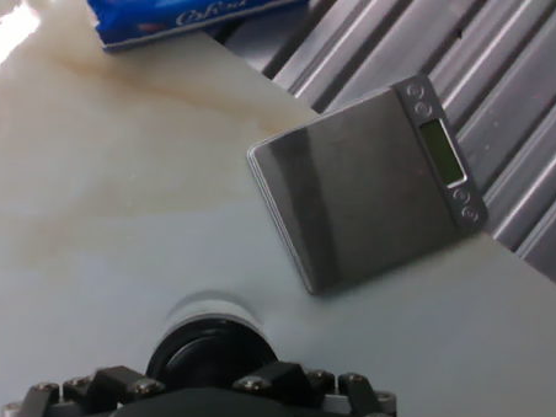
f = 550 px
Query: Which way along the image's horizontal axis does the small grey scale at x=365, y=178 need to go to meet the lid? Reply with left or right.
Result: left
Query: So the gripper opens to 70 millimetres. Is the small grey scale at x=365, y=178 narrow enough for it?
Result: no
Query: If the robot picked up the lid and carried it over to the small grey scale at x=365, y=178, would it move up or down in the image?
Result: up
